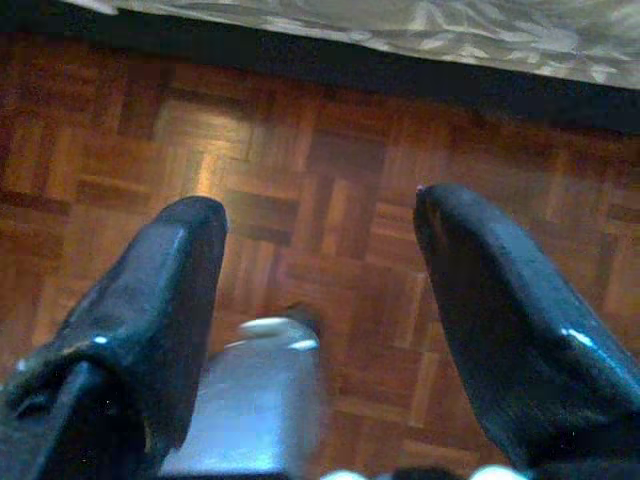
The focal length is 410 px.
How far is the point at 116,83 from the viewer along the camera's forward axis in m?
0.706

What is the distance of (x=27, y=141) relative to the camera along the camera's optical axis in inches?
28.00

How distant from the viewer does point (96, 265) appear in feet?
2.298

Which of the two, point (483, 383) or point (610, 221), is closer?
point (483, 383)

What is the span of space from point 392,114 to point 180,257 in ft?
2.242

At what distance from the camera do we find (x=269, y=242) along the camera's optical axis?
0.702 metres

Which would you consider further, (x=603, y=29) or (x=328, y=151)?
(x=328, y=151)

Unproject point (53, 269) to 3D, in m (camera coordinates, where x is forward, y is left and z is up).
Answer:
(0.705, 0.464, -0.058)

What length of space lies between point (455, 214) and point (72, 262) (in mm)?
774

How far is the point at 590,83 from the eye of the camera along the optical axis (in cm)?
52.8

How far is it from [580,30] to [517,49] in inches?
2.39

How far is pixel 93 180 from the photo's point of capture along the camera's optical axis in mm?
705

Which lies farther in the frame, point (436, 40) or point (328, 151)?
point (328, 151)

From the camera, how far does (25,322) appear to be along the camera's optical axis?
0.708 m

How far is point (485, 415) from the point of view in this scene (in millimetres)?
70

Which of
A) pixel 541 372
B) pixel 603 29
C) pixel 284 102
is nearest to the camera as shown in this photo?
pixel 541 372

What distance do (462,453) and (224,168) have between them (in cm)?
65.2

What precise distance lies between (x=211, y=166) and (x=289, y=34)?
27.1cm

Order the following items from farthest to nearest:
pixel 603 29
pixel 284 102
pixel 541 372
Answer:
pixel 284 102, pixel 603 29, pixel 541 372

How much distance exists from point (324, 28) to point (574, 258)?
577 mm

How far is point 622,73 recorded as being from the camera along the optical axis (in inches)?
18.69

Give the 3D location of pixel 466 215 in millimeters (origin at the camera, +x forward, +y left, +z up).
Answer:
(77, -28, 4)

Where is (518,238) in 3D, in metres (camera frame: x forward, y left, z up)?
(0.068, -0.034, 0.000)
